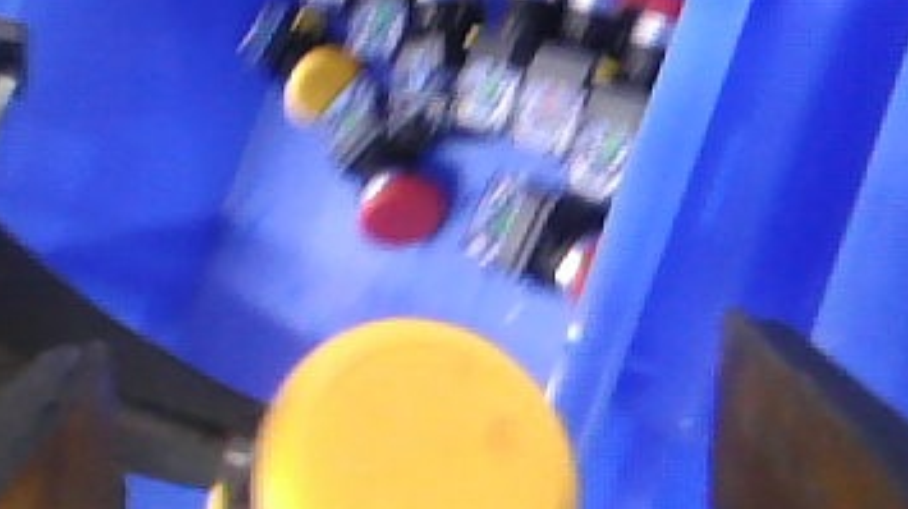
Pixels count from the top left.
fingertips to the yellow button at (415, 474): 0.2 in
